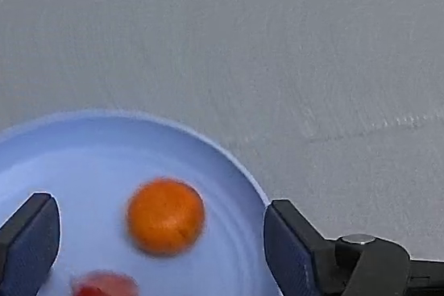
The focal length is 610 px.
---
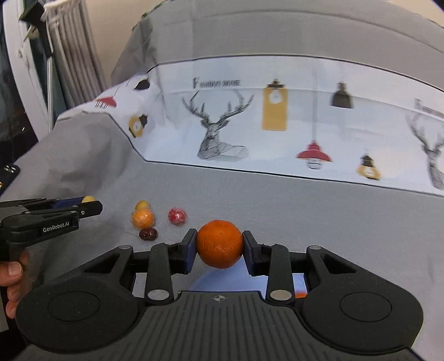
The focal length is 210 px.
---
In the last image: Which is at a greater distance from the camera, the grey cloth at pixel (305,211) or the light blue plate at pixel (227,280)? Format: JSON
{"estimate": "grey cloth"}
